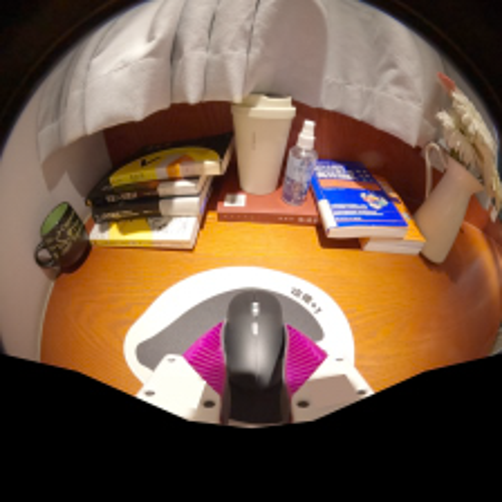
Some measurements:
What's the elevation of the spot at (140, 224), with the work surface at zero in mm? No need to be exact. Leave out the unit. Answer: 25
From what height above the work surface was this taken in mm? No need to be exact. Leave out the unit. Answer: 214
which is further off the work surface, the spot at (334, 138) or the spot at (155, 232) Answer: spot at (334, 138)
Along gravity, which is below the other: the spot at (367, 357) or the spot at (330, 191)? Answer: spot at (367, 357)
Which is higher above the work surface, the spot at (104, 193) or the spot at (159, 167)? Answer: spot at (159, 167)
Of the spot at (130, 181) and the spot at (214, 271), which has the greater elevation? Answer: spot at (130, 181)
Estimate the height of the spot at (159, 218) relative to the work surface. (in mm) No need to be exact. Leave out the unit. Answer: 30
